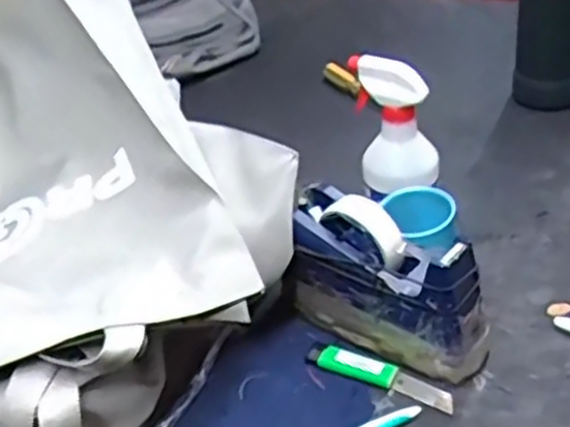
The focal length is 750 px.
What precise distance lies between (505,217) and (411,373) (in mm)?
250

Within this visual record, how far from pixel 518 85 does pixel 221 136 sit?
0.487 metres

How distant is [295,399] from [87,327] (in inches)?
7.42

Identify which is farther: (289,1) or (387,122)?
(289,1)

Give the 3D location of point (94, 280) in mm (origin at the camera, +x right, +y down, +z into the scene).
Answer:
(-143, 51, 581)

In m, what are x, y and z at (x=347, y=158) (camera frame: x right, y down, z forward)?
(0.080, -0.070, 0.955)

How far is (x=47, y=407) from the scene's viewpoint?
516 mm

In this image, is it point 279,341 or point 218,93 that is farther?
point 218,93

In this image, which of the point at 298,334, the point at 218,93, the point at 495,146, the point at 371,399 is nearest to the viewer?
the point at 371,399

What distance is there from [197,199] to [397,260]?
0.567 feet

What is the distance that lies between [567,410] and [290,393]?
23.1 cm

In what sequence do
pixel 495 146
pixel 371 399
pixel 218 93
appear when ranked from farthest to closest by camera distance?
pixel 218 93
pixel 495 146
pixel 371 399

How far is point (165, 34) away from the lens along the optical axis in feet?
3.912

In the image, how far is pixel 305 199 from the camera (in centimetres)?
68.0

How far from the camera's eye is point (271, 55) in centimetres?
119.9

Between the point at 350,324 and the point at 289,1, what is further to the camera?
the point at 289,1

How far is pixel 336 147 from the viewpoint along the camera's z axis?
99.3 centimetres

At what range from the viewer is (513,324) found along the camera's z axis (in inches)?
26.16

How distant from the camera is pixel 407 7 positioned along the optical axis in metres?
1.278

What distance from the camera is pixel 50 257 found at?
0.618 meters

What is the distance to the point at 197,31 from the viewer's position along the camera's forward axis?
1196 millimetres

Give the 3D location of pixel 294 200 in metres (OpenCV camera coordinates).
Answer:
(0.009, -0.012, 0.658)

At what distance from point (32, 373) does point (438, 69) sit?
0.950 m
